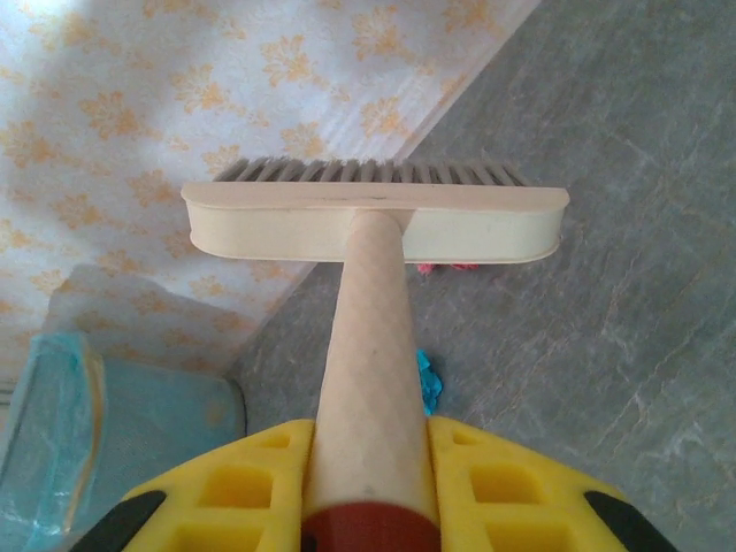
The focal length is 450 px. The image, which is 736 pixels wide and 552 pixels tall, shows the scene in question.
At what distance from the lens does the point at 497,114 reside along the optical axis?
422 mm

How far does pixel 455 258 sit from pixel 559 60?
0.295 meters

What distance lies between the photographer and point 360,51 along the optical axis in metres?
0.457

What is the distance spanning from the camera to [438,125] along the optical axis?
488 mm

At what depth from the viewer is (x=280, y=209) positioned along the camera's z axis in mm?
170

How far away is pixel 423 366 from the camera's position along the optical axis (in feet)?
1.249

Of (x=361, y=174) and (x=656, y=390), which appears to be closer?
(x=361, y=174)

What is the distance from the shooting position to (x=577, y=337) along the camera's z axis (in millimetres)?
305

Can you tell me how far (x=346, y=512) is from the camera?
6.6cm

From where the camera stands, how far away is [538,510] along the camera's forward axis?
0.063 metres

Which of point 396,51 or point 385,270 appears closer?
point 385,270

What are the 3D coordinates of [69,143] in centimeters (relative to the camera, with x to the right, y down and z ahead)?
(-31.7, -13.5, 46.6)

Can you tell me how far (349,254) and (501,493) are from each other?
0.088 metres

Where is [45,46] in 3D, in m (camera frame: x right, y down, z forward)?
(-0.292, -0.201, 0.398)

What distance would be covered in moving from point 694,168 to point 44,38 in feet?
1.711

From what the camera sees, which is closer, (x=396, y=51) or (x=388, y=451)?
(x=388, y=451)

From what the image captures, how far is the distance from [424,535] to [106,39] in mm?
487
